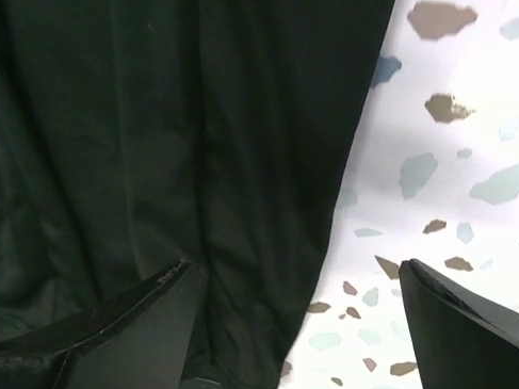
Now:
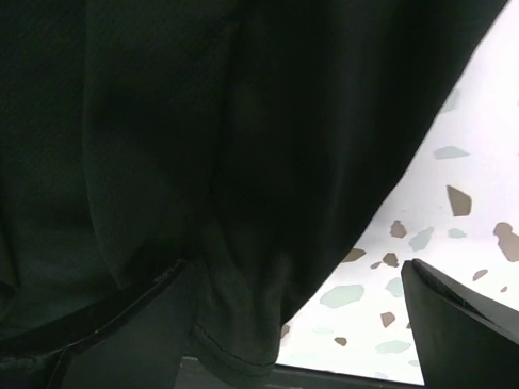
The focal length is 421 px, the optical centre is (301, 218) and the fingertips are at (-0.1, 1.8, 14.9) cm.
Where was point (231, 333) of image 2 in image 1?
[238, 363]
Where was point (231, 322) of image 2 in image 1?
[238, 355]
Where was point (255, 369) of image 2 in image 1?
out of view
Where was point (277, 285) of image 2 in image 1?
[264, 327]
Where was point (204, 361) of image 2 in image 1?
[223, 386]
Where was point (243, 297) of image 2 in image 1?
[244, 335]
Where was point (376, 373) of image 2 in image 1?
out of view
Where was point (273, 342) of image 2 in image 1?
[269, 373]
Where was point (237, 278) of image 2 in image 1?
[238, 320]
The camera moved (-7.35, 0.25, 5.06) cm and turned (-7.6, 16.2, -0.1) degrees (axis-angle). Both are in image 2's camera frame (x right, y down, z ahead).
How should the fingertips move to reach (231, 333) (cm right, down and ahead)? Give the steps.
In image 1: (238, 363)
Lens distortion: small
Without the rotation = (238, 363) rotated by (7.6, -16.2, 0.1) degrees = (112, 312)
Parallax in x = 112 - 231 = -119 px
Pixels from centre = 112 - 301 = -189 px
Depth = (focal length * move right - pixels from centre * move ahead) / parallax = (421 * (-7.35) - (-189) * 5.06) / (-119) = (-3094.35 - (-956.34)) / (-119) = -2138.01 / (-119) = 18.0 cm
Right of the camera = (x - centre x) * depth / focal length = (231 - 301) * 18.0 / 421 = -3.0 cm
Down from the camera = (y - centre y) * depth / focal length = (333 - 218) * 18.0 / 421 = 4.9 cm
Offset = (right, down, depth) - fingertips = (-3.0, 4.9, 18.0) - (-0.1, 1.8, 14.9) = (-2.9, 3.1, 3.1) cm
If I closed now, would that point be between the fingertips? no
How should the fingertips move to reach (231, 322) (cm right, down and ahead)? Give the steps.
In image 1: (238, 355)
Lens distortion: small
Without the rotation = (238, 355) rotated by (7.6, -16.2, 0.1) degrees = (112, 304)
Parallax in x = 112 - 231 = -119 px
Pixels from centre = 112 - 301 = -189 px
Depth = (focal length * move right - pixels from centre * move ahead) / parallax = (421 * (-7.35) - (-189) * 5.06) / (-119) = (-3094.35 - (-956.34)) / (-119) = -2138.01 / (-119) = 18.0 cm
Right of the camera = (x - centre x) * depth / focal length = (231 - 301) * 18.0 / 421 = -3.0 cm
Down from the camera = (y - centre y) * depth / focal length = (322 - 218) * 18.0 / 421 = 4.4 cm
Offset = (right, down, depth) - fingertips = (-3.0, 4.4, 18.0) - (-0.1, 1.8, 14.9) = (-2.9, 2.6, 3.1) cm
If I closed now, would that point be between the fingertips? no
